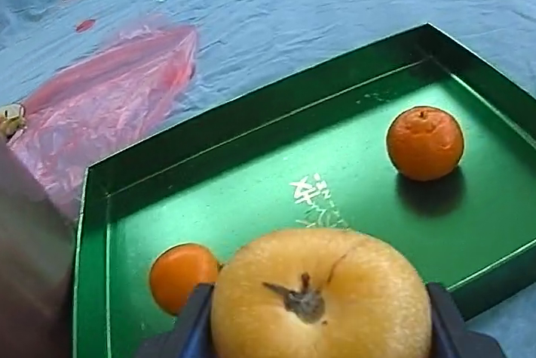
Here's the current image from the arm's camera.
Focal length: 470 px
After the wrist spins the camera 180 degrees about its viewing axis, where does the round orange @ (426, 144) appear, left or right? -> left
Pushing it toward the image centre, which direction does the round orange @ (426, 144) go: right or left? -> left
